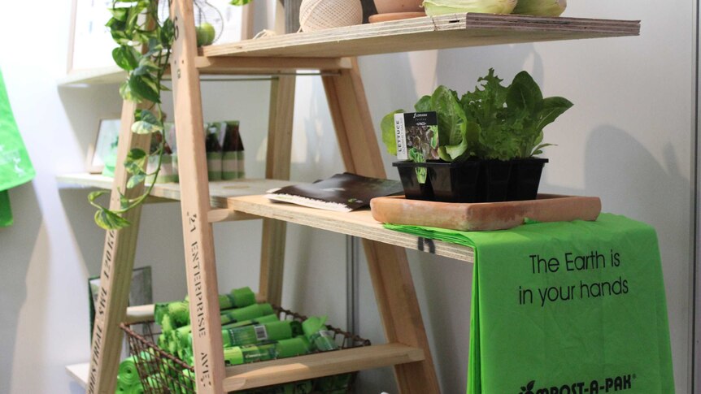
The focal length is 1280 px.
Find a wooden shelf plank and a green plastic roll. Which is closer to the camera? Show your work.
Wooden shelf plank: at (379, 42), depth ~ 243.3 cm
Green plastic roll: at (257, 334), depth ~ 314.0 cm
Depths: 243.3 < 314.0
Closer: wooden shelf plank
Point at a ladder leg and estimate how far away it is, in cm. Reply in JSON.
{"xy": [276, 172], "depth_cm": 354.6}
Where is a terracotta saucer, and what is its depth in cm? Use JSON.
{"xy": [394, 16], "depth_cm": 237.9}
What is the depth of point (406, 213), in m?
2.242
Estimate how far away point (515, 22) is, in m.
2.114
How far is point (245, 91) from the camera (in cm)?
401.1
